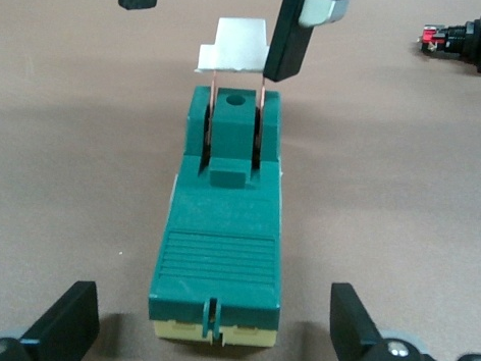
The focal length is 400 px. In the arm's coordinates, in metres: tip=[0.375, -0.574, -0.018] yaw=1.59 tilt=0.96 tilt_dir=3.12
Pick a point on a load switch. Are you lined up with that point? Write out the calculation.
Load switch: at (221, 238)
Spot straight below the gripper: (214, 304)
Error right in the image ≈ 0.002 m
Error up in the image ≈ 0.004 m
Image right, in the arm's axes = (cos(yaw), sin(yaw)) = (cos(1.59), sin(1.59)) = (-0.019, 1.000)
Image up, in the arm's axes = (-sin(yaw), cos(yaw)) = (-1.000, -0.019)
Move = error right × image right + error up × image up = 0.002 × (-0.019, 1.000) + 0.004 × (-1.000, -0.019) = (-0.004, 0.002) m
Target = tip + move = (0.375, -0.574) + (-0.004, 0.002) = (0.371, -0.572) m
Length of the move = √((-0.004)² + 0.002²) = 0.004 m
Lined up (within 0.02 m)? 0.004 < 0.02, so yes
